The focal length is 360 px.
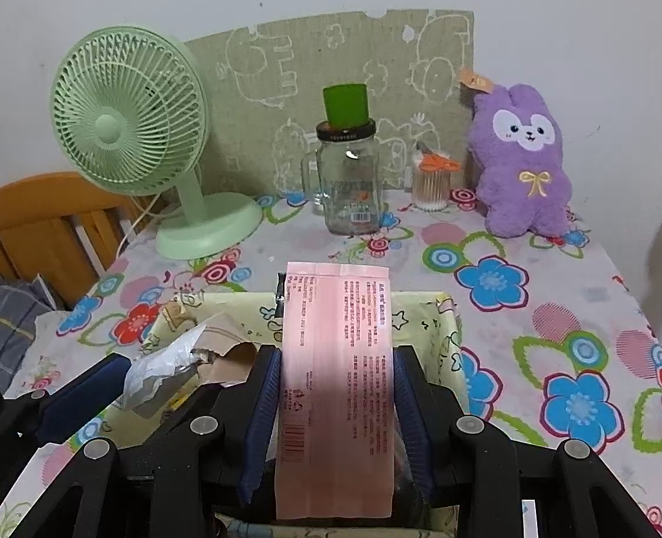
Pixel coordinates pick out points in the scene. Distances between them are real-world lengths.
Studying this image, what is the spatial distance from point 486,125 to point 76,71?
0.513 meters

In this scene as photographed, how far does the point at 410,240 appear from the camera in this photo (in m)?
0.449

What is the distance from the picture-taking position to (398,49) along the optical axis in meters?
0.447

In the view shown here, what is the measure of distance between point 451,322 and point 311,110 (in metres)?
0.434

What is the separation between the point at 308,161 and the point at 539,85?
15.53 inches

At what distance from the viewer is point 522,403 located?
0.812 ft

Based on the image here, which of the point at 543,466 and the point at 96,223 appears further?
the point at 96,223

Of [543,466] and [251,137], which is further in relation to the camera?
[251,137]

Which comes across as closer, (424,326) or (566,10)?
(424,326)

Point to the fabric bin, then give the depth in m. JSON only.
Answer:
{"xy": [448, 327], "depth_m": 0.201}

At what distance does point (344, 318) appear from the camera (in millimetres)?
128

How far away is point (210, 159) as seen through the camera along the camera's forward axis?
591mm

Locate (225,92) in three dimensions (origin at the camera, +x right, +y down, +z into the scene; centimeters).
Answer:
(-17.0, -28.3, 51.7)

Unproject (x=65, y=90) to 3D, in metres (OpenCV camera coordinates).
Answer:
(-0.310, -0.205, 0.298)

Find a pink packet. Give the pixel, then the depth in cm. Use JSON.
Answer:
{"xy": [335, 380], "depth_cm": 11.7}

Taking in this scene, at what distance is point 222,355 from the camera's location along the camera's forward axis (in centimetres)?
13.4

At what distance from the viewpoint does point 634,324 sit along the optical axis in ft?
0.918

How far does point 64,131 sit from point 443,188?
515 mm

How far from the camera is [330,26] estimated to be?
1.439 feet
